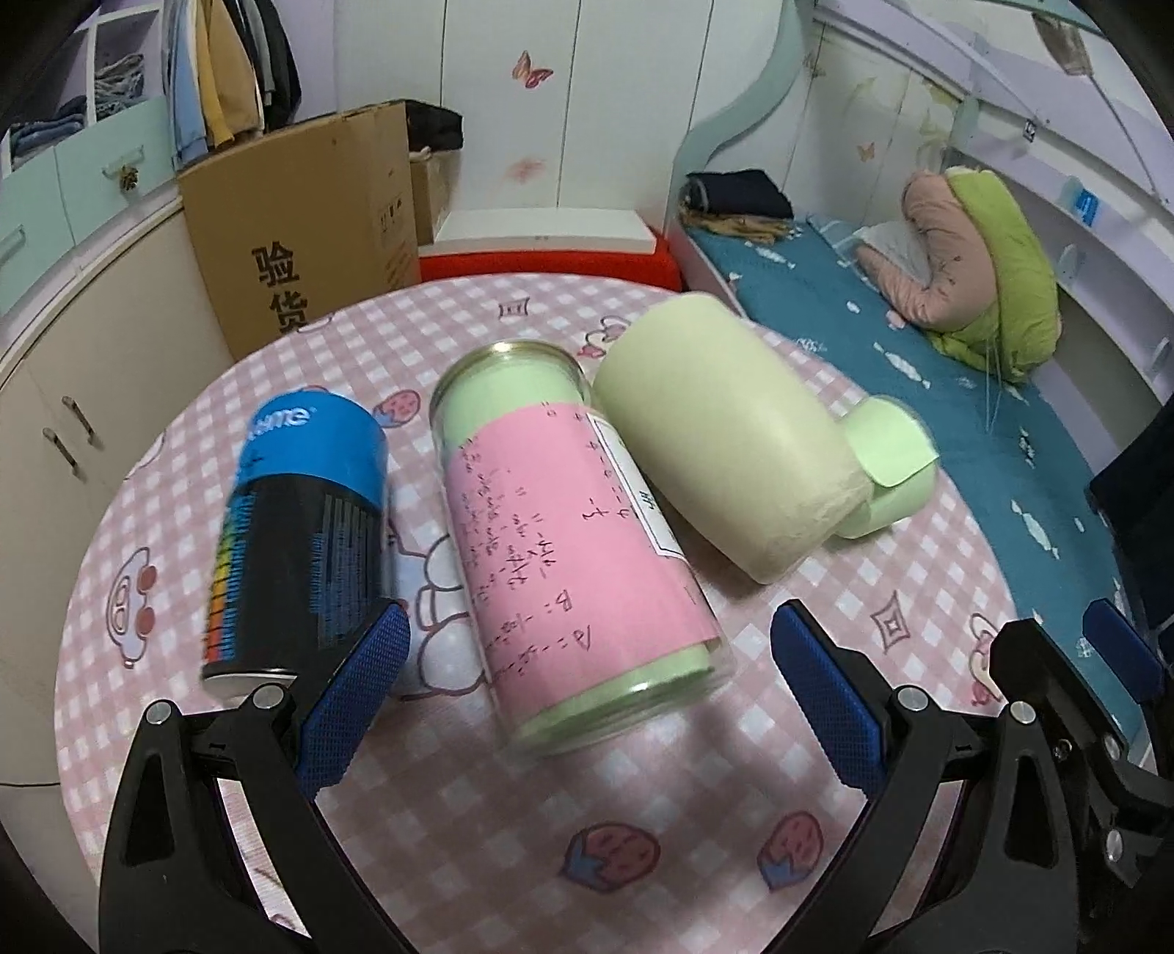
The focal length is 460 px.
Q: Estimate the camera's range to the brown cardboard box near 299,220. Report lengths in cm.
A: 62.8 centimeters
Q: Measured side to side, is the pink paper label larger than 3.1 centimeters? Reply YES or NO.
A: YES
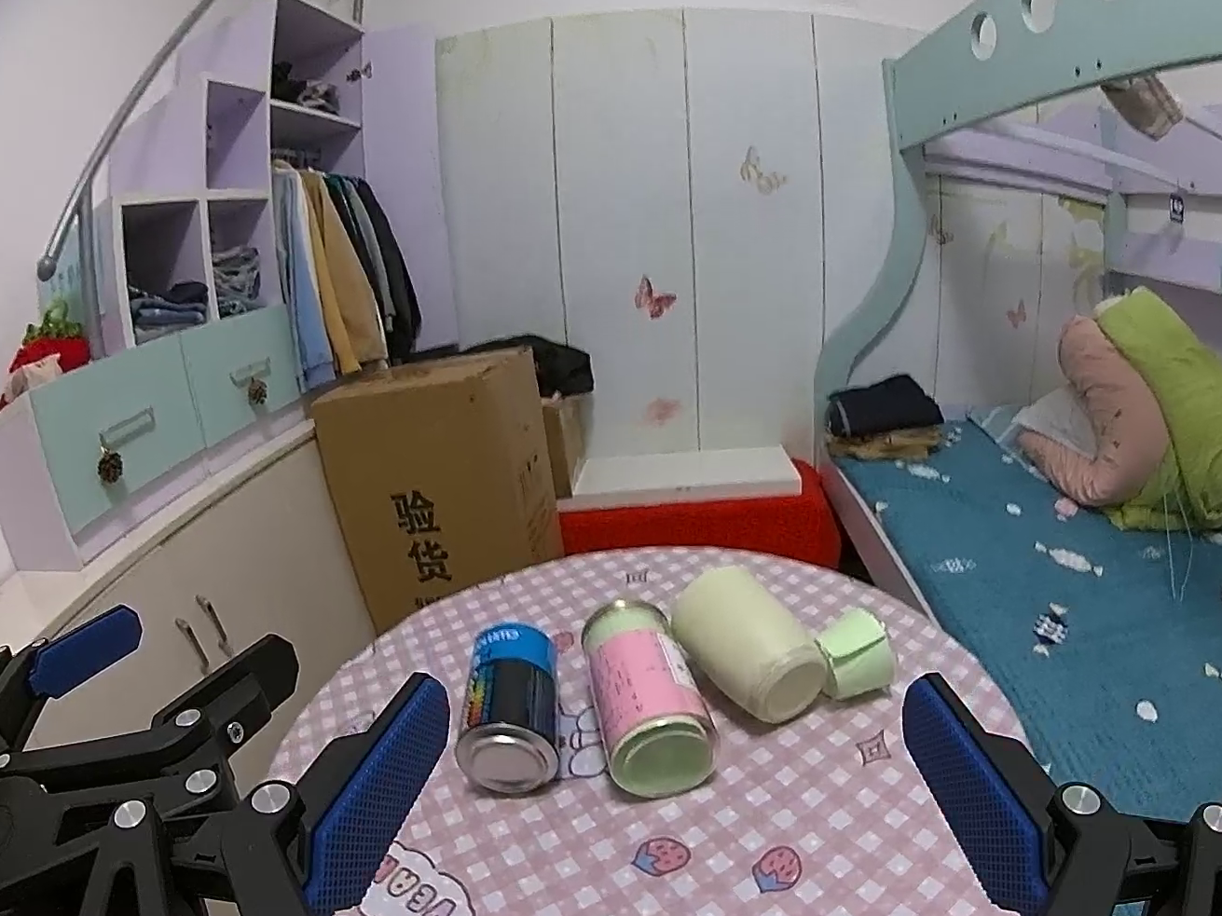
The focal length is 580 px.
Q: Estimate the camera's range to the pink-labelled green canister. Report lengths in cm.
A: 30.4 centimeters
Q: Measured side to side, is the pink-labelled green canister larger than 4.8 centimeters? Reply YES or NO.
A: YES
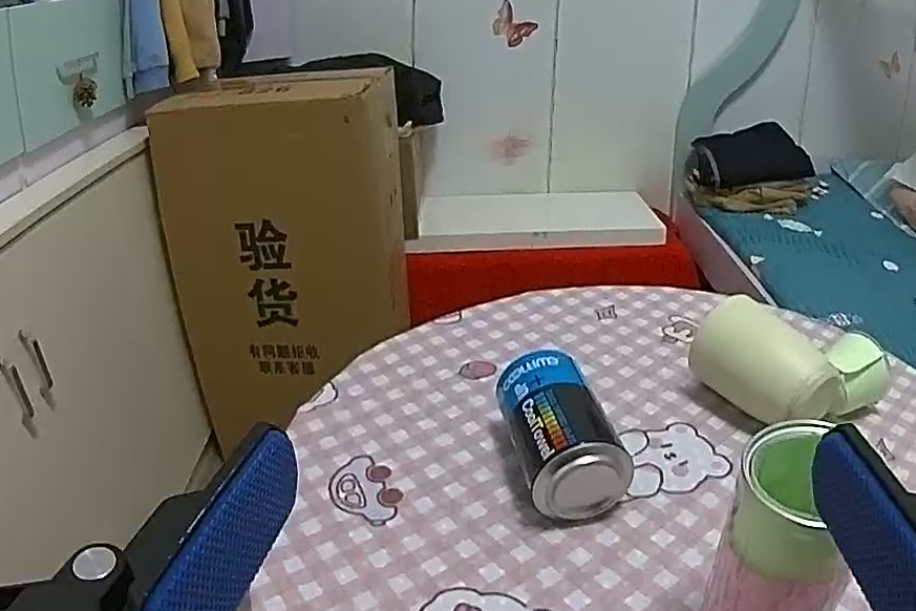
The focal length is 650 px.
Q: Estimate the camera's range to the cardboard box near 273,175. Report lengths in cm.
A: 107.2 centimeters
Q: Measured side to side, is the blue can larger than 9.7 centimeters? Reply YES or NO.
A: NO
